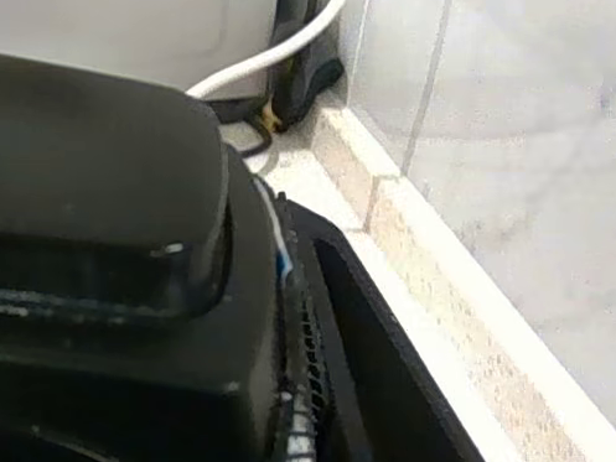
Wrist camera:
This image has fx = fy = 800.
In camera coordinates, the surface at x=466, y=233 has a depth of 48.5 centimeters.
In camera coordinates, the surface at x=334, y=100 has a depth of 62.0 centimeters.
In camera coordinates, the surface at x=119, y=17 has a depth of 56.5 centimeters.
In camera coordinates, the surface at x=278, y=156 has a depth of 63.5 centimeters.
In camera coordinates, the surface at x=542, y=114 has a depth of 41.9 centimeters.
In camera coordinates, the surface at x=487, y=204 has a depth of 46.5 centimeters.
